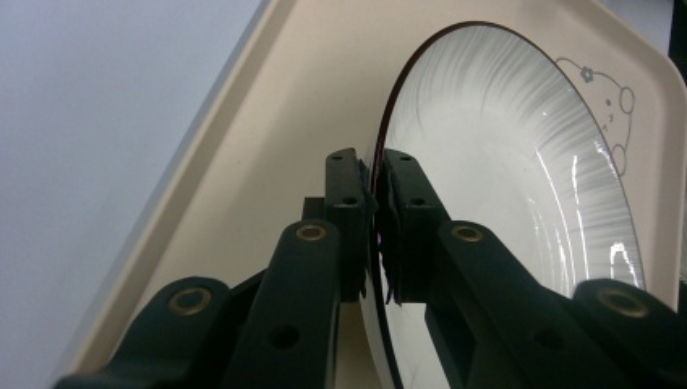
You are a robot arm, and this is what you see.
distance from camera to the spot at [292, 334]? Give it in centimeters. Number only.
5.4

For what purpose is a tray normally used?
A tray is normally used for carrying or holding items such as food and dishes.

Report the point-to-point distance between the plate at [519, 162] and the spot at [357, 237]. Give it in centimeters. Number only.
14.3

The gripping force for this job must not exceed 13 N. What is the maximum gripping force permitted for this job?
13 N

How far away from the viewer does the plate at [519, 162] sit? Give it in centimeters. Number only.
19.1

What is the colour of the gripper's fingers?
Black

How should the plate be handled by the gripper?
The plate should be held firmly but gently by its rim and set down slowly to avoid chipping it.

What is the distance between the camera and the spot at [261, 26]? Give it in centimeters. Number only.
14.6

